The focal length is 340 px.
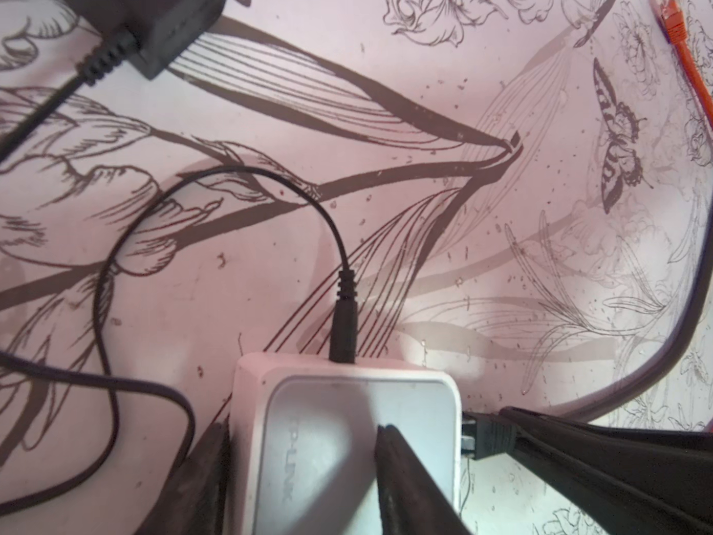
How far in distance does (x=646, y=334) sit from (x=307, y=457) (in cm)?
23.9

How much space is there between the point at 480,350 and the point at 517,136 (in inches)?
4.04

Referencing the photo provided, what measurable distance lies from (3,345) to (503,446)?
0.159m

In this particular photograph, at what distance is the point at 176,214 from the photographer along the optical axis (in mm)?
93

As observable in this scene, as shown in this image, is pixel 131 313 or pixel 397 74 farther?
pixel 397 74

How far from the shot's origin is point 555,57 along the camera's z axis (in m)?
0.212

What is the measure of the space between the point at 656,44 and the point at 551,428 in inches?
11.79

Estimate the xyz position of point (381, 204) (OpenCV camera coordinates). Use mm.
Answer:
(8, -23, 135)

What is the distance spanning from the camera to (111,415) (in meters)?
0.082

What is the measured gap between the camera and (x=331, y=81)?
12.6 centimetres

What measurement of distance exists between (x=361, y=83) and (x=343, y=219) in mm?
52

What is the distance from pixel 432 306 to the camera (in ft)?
0.481

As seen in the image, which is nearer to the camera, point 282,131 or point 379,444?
point 379,444

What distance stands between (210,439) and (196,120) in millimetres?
84

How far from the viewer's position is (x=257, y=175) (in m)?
0.108

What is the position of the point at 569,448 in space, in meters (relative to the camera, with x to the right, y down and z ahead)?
(0.069, 0.056, 0.131)

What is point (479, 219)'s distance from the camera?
6.54 inches

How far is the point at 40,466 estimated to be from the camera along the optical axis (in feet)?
0.241

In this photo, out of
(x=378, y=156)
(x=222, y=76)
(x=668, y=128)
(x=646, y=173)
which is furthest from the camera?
(x=668, y=128)

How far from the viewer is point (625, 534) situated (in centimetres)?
11.8

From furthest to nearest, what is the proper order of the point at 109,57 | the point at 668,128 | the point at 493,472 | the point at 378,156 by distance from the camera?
the point at 668,128 → the point at 493,472 → the point at 378,156 → the point at 109,57

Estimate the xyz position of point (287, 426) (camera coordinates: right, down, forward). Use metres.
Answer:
(-0.017, 0.036, 0.084)
